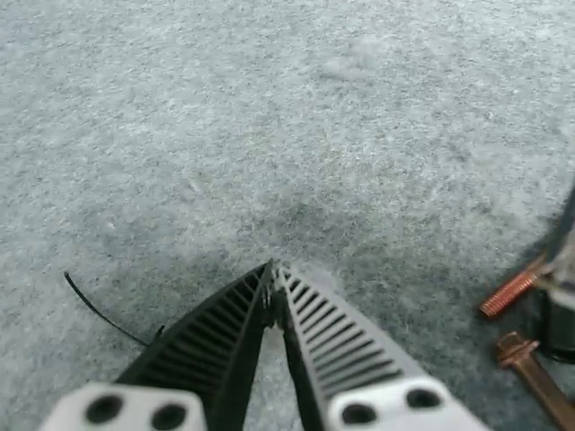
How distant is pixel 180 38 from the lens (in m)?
0.331

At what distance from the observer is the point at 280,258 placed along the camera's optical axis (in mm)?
206

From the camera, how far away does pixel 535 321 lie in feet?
0.574

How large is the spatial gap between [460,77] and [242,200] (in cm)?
16.6

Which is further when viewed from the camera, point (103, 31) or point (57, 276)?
point (103, 31)

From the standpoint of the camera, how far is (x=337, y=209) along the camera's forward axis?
0.219 meters

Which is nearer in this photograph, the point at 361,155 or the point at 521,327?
the point at 521,327

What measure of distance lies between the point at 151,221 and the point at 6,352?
3.64 inches

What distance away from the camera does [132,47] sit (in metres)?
0.332

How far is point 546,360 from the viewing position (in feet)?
0.547

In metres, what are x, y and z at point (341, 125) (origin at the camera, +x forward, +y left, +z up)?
(0.254, -0.035, 0.058)

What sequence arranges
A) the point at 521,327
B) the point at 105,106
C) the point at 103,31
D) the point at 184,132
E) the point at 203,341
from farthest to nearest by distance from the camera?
1. the point at 103,31
2. the point at 105,106
3. the point at 184,132
4. the point at 521,327
5. the point at 203,341

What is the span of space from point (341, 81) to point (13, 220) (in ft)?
0.736

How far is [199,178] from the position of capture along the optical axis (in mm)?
243

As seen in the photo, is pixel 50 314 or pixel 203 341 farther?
pixel 50 314

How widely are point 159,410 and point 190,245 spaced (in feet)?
0.488

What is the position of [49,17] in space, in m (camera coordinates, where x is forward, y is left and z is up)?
(0.376, 0.221, 0.186)

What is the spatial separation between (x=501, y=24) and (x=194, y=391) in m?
0.324

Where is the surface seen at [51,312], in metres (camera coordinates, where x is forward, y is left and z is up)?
(0.204, 0.118, -0.048)

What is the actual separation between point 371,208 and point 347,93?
9.5 cm

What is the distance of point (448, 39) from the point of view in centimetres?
29.0

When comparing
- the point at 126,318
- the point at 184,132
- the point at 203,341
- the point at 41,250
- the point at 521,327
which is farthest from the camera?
the point at 184,132

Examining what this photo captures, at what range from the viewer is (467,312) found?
0.592ft
